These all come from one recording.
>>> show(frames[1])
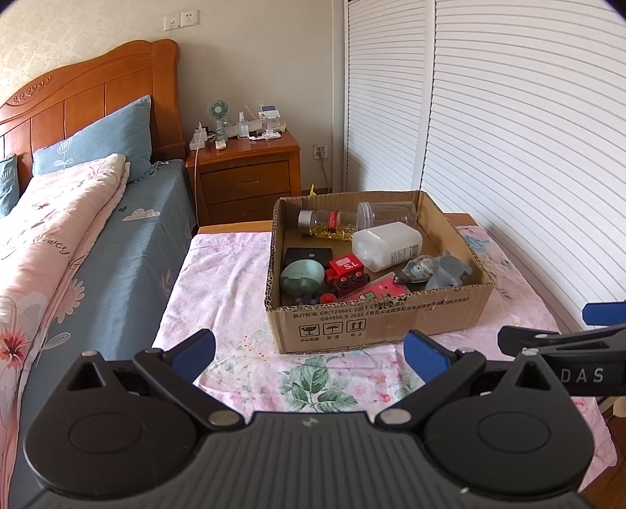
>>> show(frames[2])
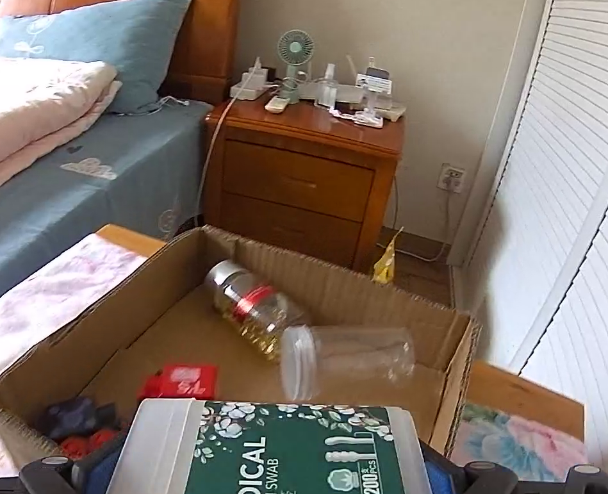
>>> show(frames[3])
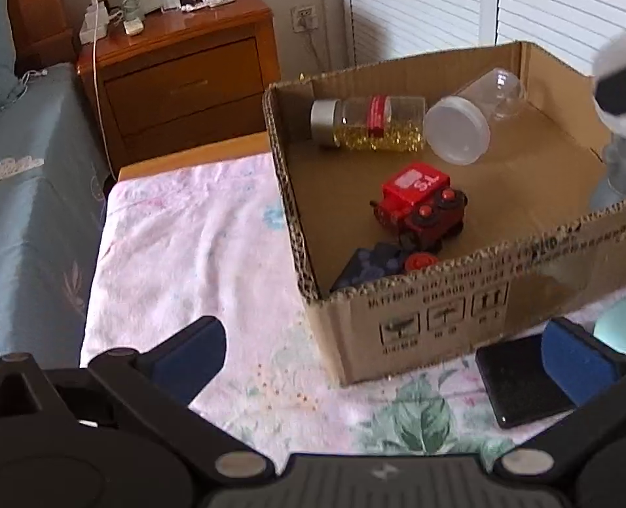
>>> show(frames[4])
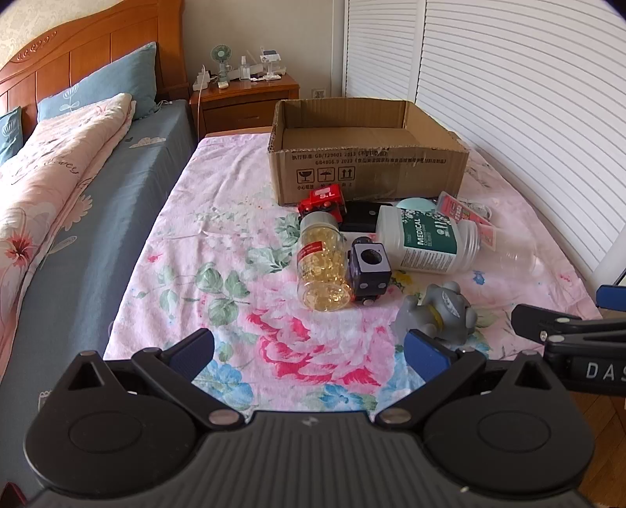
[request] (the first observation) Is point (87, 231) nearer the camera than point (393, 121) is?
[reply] yes
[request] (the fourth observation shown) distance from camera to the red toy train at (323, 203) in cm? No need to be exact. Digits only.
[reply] 32
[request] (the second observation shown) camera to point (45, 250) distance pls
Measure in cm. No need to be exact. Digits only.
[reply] 67
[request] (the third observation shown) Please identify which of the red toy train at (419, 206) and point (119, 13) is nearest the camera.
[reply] red toy train at (419, 206)
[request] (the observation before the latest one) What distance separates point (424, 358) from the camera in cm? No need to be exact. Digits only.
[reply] 26
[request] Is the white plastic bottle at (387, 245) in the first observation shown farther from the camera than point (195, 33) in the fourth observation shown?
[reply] no
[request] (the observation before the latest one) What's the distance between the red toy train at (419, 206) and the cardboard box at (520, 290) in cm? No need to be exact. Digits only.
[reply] 9
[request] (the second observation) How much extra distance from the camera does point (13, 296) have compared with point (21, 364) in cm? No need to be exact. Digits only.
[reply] 16
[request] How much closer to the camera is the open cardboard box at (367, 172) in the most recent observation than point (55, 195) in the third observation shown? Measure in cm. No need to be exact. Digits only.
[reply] 37
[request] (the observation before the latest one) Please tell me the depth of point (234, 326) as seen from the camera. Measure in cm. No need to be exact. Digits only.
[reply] 31
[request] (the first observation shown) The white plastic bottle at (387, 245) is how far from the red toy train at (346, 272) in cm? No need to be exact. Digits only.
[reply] 7
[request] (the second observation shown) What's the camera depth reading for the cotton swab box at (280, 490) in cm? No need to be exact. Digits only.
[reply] 9
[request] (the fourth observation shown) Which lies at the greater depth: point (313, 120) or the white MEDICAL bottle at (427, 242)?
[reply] point (313, 120)
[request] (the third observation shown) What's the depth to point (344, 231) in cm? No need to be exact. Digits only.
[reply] 33
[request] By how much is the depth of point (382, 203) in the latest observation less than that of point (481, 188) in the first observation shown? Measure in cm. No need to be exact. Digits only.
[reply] 25
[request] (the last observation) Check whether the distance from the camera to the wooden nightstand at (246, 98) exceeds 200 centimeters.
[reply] no
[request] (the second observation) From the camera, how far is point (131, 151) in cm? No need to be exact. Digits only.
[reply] 95
